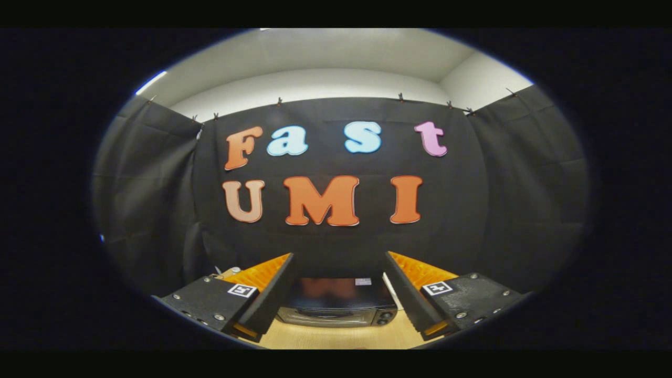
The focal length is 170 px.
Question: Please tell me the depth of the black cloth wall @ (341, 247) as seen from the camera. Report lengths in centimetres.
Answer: approx. 90.4 centimetres

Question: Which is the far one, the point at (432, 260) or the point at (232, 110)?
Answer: the point at (232, 110)

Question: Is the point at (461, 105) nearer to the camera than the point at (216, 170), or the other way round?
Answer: the point at (216, 170)

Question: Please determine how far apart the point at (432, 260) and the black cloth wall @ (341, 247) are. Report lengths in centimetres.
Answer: approx. 56.8 centimetres

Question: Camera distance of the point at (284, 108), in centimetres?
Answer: approx. 95.1 centimetres

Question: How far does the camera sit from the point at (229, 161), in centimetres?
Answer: approx. 95.1 centimetres

